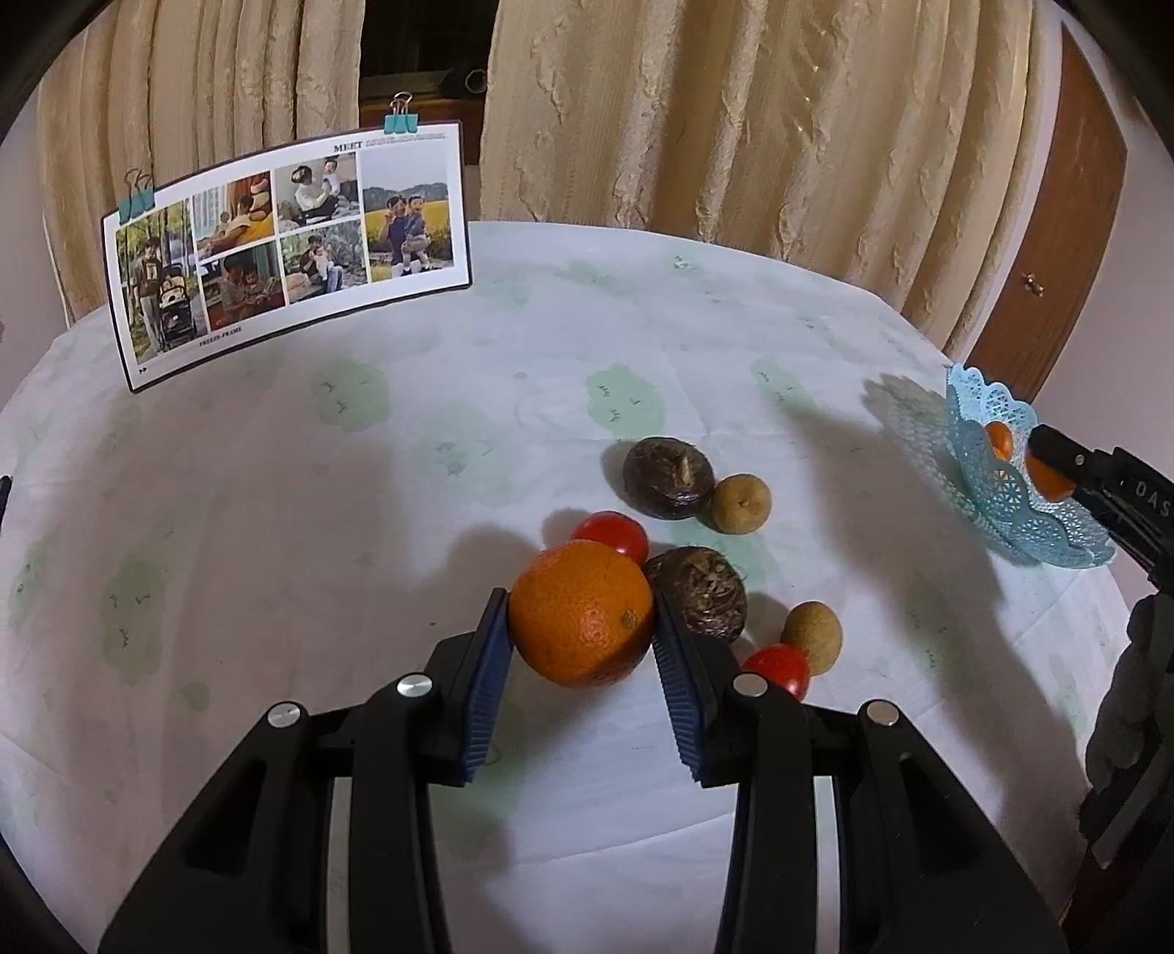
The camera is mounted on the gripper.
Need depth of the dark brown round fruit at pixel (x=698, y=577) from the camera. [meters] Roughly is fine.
Roughly 0.15 m from the viewpoint.
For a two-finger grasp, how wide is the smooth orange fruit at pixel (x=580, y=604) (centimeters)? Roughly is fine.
It measures about 4 cm.
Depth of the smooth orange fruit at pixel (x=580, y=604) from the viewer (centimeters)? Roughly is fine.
Around 10 cm.
